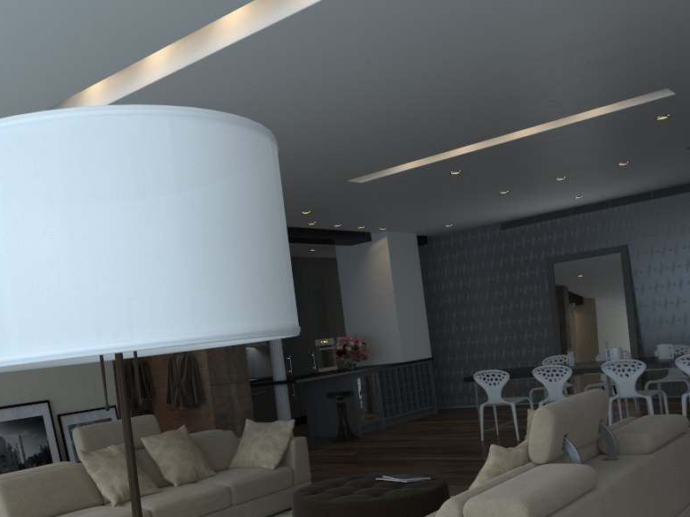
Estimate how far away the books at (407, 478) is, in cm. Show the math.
Edges: (376, 478), (431, 478)
True size ≈ 37.5 cm
Apparent size = 431 - 376 = 55 px
Focal length ≈ 780 px
Distance from the camera = focal length · true size / apparent size = 780 · 37.5 / 55 = 531.8 cm
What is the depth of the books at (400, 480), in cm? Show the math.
Edges: (376, 478), (429, 480)
True size ≈ 36.5 cm
Apparent size = √((429 - 376)² + (480 - 478)²) = 53 px
Distance from the camera = focal length · true size / apparent size = 780 · 36.5 / 53 = 537.2 cm
